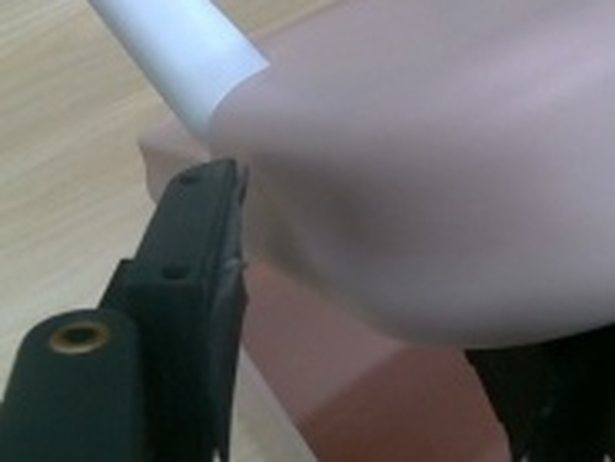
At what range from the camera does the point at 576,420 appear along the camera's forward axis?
0.274 feet

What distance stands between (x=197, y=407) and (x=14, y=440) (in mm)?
22

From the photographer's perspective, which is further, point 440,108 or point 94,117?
point 94,117

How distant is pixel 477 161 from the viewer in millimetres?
76

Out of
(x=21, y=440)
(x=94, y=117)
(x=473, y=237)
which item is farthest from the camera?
(x=94, y=117)

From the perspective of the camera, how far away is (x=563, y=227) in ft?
0.253

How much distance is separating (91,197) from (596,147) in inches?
11.50

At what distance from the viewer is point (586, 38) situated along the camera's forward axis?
0.078 metres

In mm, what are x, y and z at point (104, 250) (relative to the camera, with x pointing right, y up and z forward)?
(-93, -9, 329)

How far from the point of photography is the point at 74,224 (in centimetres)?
33.1

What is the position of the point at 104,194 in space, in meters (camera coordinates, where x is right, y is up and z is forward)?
(-0.096, 0.018, 0.338)

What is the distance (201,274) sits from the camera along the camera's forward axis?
3.03 inches

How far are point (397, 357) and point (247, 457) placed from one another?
78 millimetres

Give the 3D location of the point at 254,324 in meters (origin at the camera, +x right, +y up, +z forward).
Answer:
(-0.024, -0.041, 0.324)

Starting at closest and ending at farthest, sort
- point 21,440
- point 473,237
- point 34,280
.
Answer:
point 21,440 < point 473,237 < point 34,280

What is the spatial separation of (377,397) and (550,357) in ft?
0.804

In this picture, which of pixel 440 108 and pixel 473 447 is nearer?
pixel 440 108

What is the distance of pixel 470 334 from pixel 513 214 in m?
0.016

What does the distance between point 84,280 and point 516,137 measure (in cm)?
27.8

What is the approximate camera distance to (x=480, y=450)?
32.0cm

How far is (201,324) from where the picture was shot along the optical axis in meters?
0.075

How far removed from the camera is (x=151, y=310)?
0.247 feet
